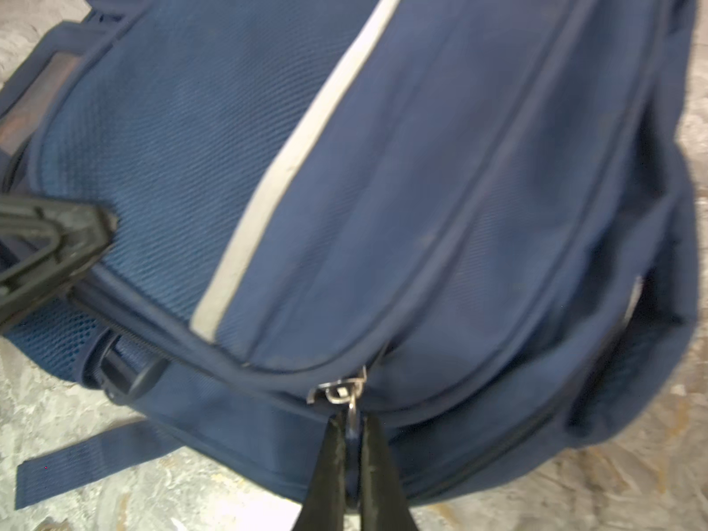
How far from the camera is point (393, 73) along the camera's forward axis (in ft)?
0.294

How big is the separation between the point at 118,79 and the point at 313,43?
7.5cm

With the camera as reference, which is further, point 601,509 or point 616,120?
point 601,509

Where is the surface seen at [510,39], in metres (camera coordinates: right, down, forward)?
(0.050, -0.068, 0.094)

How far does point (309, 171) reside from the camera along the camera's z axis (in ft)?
0.287

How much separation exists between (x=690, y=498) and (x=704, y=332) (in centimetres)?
8.0

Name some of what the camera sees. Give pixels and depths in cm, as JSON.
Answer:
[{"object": "student bag", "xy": [452, 160], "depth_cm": 9.0}]

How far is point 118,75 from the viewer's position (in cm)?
10.9

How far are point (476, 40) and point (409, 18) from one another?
0.022 m

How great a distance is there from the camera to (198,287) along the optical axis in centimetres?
9.2

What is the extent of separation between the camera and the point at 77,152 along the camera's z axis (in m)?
0.103

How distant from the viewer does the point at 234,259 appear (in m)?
0.090

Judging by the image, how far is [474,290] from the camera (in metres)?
0.096

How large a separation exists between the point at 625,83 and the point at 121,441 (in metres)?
0.310

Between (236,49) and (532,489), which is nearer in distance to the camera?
(236,49)

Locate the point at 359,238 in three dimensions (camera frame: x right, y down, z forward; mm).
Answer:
(1, -7, 87)

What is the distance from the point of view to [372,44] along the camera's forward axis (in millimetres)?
92

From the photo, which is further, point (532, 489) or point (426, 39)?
point (532, 489)
